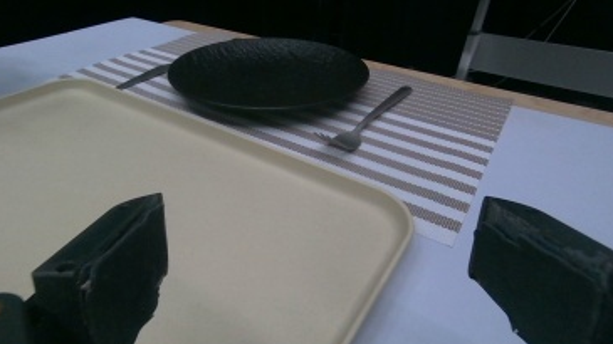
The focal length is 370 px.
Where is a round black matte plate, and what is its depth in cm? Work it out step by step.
Location: (256, 72)
Edges: (168, 74), (368, 74)
Size in pixels = 368 - 168 = 200 px
True size ≈ 20.2 cm
Depth = focal length · true size / size in pixels = 370 · 20.2 / 200 = 37.4 cm
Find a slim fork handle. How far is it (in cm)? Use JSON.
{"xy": [402, 93], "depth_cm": 38.2}
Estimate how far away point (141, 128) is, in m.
0.316
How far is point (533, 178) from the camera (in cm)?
27.1
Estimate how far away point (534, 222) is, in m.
0.075
